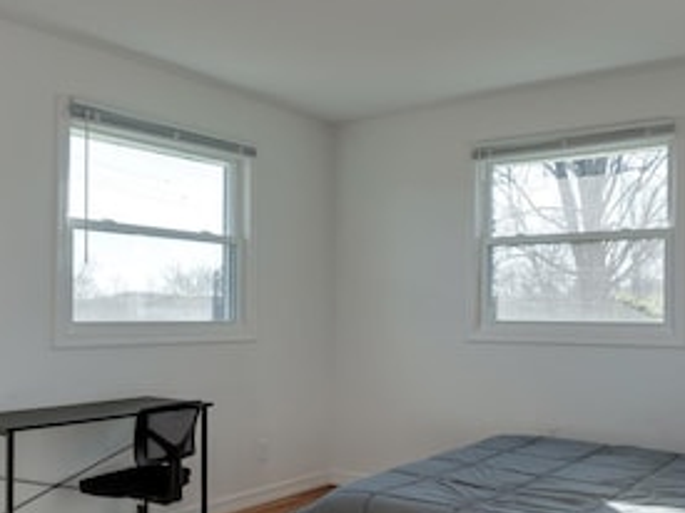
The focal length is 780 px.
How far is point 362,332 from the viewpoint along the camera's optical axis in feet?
17.2

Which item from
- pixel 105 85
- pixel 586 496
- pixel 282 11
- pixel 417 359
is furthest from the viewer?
pixel 417 359

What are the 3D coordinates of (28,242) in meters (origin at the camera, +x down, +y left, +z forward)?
(-0.05, 1.45, 3.82)

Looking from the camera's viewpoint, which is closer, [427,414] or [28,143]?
[28,143]

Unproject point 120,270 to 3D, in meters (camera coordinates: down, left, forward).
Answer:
(0.08, 1.14, 4.22)

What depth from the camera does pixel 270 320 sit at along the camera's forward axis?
4963 mm

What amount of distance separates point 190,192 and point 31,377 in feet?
4.52

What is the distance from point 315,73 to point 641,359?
236 centimetres

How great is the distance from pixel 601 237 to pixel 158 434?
256 cm

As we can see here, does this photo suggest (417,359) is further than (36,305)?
Yes

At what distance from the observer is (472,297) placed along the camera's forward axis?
15.5ft

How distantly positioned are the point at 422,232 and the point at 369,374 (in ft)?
3.34

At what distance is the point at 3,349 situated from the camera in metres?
3.69

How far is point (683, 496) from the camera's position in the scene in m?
2.74

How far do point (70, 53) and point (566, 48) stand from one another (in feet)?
7.96

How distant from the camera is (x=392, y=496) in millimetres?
2749

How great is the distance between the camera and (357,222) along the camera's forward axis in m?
5.34

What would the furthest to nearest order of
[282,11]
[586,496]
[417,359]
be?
[417,359] > [282,11] > [586,496]

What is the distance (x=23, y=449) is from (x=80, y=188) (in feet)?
4.24

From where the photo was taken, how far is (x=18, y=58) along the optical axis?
383 centimetres

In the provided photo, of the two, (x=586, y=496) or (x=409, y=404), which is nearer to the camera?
(x=586, y=496)

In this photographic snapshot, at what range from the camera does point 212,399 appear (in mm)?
4579

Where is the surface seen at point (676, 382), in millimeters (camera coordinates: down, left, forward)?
(662, -1759, 3911)
